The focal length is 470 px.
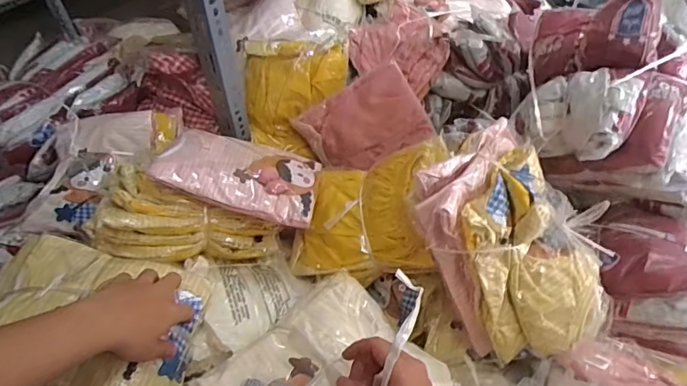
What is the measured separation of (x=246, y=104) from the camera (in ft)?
3.157

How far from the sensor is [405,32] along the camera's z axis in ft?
3.372

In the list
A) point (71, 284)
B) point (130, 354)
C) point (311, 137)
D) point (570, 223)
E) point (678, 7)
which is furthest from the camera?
point (311, 137)

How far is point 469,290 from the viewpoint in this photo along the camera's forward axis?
0.666m

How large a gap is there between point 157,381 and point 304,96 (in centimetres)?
59.6

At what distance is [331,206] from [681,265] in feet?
1.797

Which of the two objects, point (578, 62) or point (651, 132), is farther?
point (578, 62)

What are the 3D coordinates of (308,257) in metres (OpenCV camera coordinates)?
(-0.060, 0.110, 0.794)

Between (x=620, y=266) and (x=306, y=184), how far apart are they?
0.511m

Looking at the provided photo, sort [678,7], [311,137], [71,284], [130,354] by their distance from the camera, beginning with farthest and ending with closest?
[311,137]
[678,7]
[71,284]
[130,354]

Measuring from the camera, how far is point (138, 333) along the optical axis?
48.3cm

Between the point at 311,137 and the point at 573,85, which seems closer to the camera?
the point at 573,85

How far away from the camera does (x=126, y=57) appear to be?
1165 mm

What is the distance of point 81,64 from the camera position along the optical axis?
111.4cm

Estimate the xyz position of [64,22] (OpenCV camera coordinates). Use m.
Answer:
(-0.756, -0.462, 1.265)

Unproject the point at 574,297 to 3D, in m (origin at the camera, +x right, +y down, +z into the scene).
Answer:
(0.308, 0.140, 0.630)

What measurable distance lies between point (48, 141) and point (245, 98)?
43.8cm

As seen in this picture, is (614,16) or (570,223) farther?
(614,16)

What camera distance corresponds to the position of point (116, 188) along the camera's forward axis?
0.735 m

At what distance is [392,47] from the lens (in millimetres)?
1034

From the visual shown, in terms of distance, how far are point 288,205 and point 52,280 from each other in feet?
1.079

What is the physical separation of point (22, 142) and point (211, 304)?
0.607 metres

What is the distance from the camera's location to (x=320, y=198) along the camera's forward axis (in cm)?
83.5
